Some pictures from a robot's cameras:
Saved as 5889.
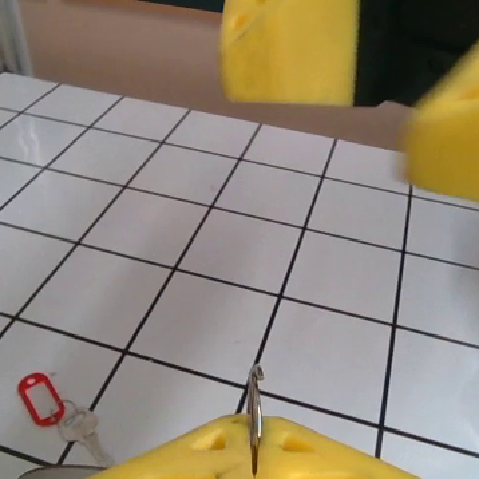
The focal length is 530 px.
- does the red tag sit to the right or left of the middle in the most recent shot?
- left
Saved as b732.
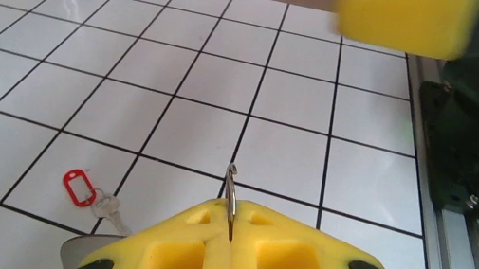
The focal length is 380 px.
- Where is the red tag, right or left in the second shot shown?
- left
